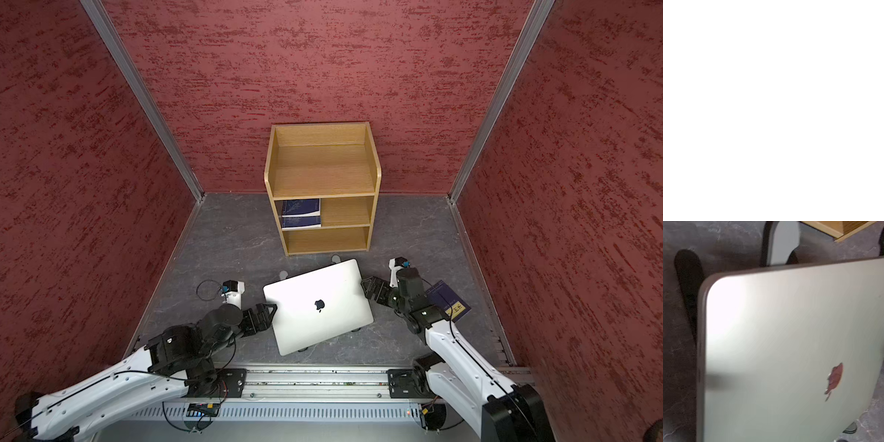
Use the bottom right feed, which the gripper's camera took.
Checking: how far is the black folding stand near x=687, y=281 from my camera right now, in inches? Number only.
8.5
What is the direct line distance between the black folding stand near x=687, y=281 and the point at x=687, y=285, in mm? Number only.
3
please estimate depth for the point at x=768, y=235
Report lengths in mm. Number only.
133
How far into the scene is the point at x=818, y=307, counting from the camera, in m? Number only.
0.174
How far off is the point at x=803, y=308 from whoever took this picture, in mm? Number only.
159
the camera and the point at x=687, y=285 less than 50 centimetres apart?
yes
